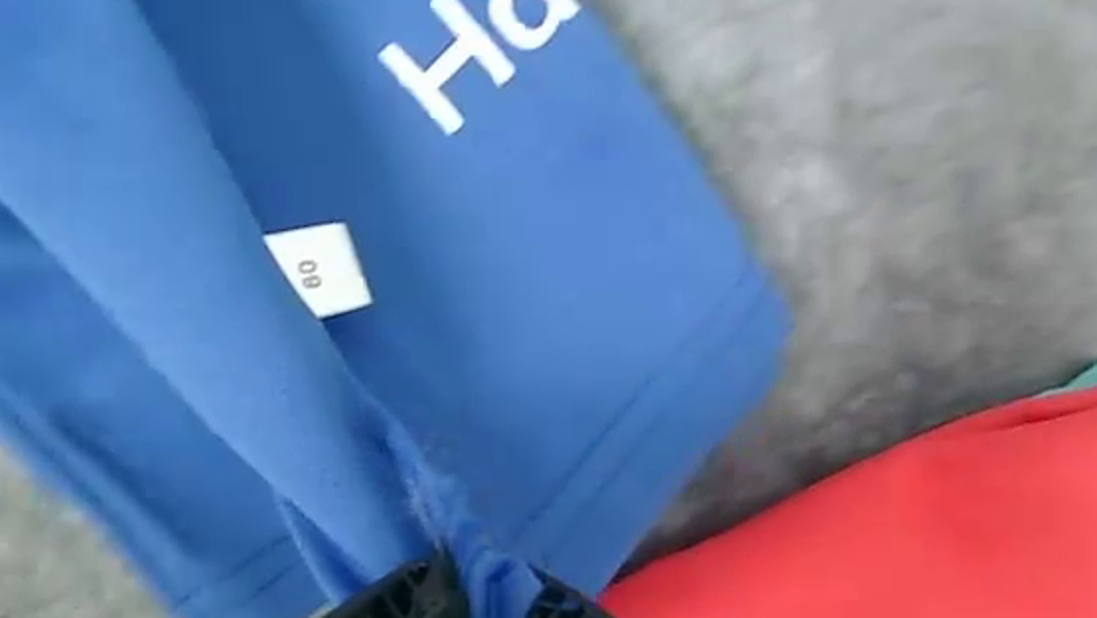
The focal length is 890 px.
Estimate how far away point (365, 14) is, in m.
0.174
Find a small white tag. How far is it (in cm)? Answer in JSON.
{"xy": [318, 269], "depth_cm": 18.0}
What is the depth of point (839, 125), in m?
0.200
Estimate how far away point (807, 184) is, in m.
0.203
